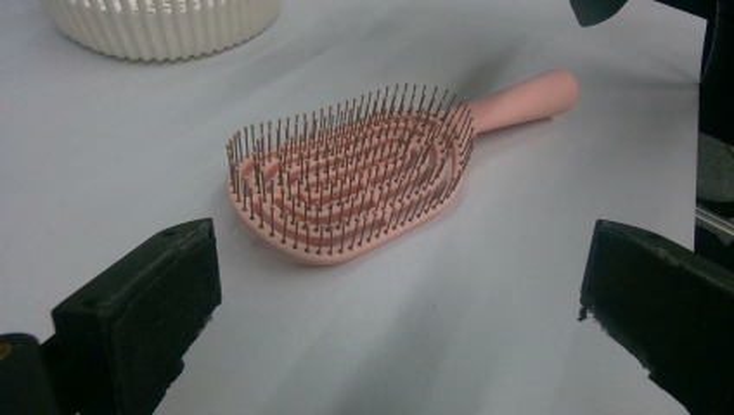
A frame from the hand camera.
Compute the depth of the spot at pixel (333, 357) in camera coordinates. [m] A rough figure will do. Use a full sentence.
From where the picture was taken, the spot at pixel (333, 357) is about 0.14 metres away.

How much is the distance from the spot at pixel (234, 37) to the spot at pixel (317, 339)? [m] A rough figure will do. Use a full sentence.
Taking depth into account, the spot at pixel (234, 37) and the spot at pixel (317, 339) are 0.20 metres apart.

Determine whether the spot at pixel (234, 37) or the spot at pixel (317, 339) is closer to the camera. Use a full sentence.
Checking the spot at pixel (234, 37) against the spot at pixel (317, 339), the one with less depth is the spot at pixel (317, 339).

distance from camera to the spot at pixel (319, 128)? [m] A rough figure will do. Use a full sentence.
From the lens, the spot at pixel (319, 128) is about 0.21 metres away.

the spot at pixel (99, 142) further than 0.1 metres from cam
Yes.

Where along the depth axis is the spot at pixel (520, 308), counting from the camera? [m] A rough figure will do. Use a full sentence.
The depth at the spot at pixel (520, 308) is 0.16 metres.

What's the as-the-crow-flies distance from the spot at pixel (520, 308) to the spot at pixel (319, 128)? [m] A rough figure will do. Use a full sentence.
The spot at pixel (319, 128) lies at a distance from the spot at pixel (520, 308) of about 0.14 metres.

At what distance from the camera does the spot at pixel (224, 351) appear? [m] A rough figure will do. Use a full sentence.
The image puts the spot at pixel (224, 351) at a depth of 0.13 metres.

